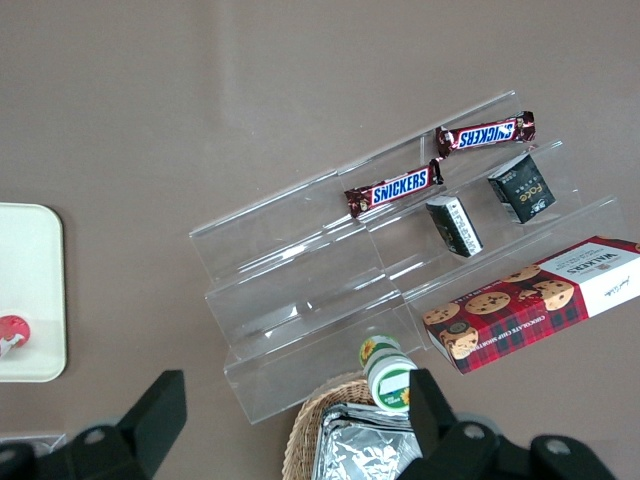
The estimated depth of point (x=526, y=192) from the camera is 0.49 m.
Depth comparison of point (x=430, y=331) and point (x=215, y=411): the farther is point (x=215, y=411).
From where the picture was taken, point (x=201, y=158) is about 0.55 m away.
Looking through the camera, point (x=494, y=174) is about 0.50 m away.
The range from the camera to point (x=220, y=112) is 0.55 m.
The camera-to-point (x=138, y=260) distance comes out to 0.57 m.
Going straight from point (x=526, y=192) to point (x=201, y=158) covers 0.43 m.
